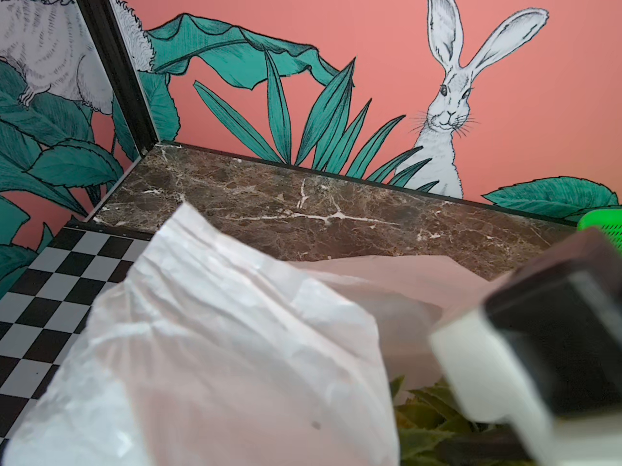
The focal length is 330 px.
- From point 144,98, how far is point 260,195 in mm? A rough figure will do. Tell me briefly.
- Roughly 270 mm in a straight line.
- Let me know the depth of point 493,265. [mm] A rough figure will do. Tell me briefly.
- Somewhere near 486 mm.
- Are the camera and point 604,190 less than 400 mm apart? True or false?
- False
